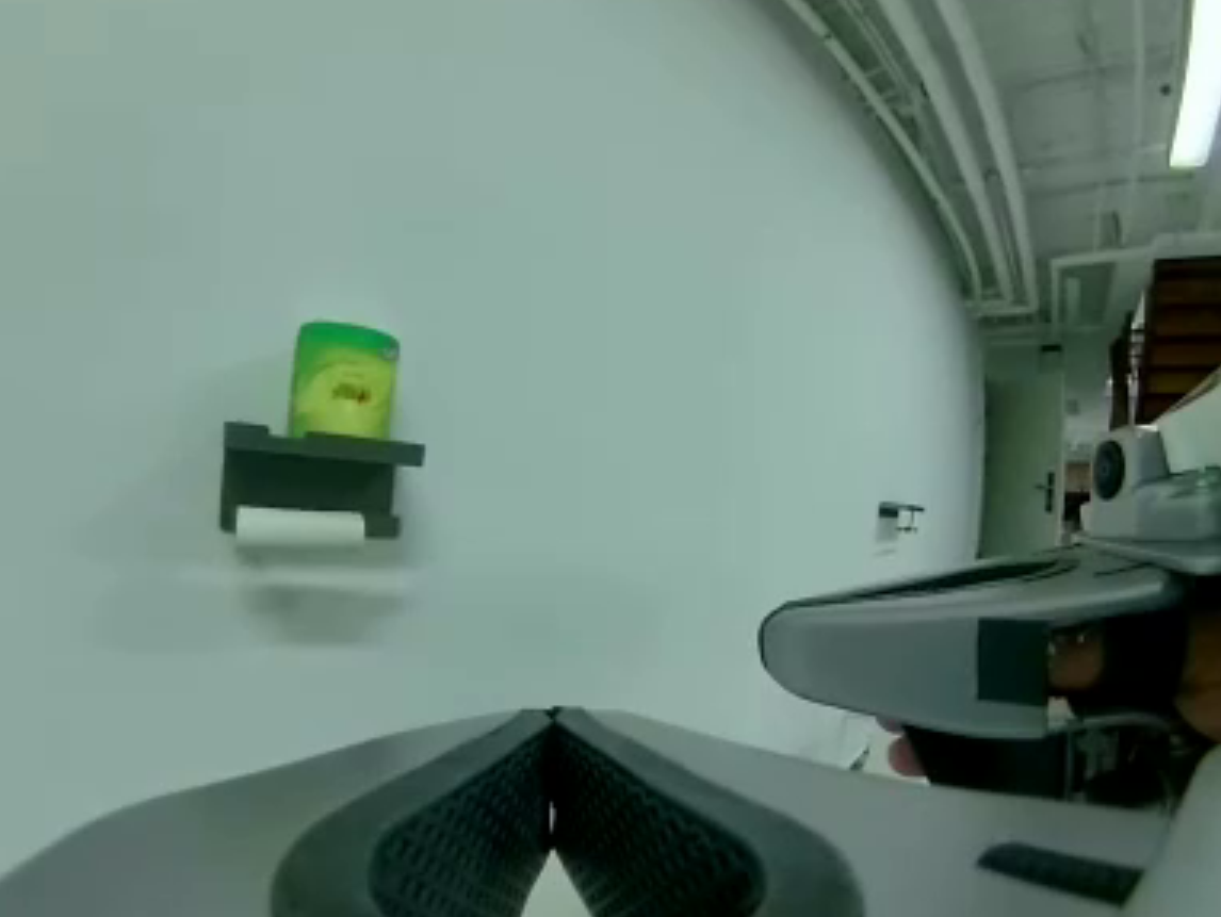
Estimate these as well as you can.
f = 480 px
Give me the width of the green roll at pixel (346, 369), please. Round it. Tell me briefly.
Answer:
0.09 m or so.
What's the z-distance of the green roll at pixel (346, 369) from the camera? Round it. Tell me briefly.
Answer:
Around 0.38 m.
